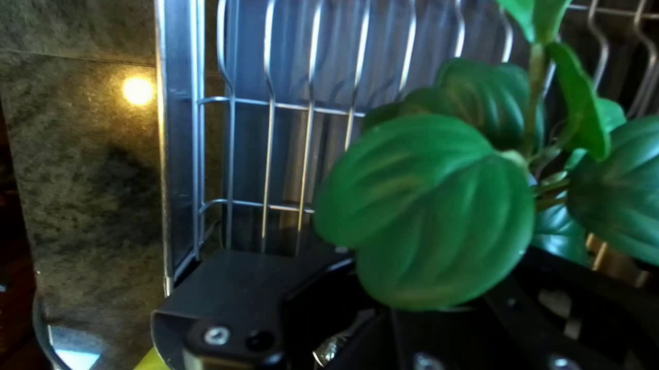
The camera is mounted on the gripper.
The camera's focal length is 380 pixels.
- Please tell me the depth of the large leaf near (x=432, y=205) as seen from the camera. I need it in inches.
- 3.5 in
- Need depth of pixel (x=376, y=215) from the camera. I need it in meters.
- 0.094 m
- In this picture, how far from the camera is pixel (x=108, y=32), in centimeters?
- 32.4 cm
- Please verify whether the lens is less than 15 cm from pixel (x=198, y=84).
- no
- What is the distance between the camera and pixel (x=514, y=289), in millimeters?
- 95 mm
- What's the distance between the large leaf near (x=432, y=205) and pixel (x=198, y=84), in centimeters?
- 22.6 cm
